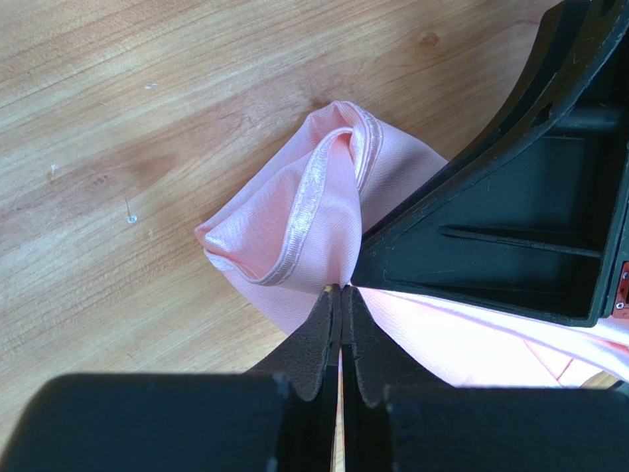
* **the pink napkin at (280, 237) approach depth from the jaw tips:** 0.4 inches
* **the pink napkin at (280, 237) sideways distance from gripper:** left by 0.8 inches
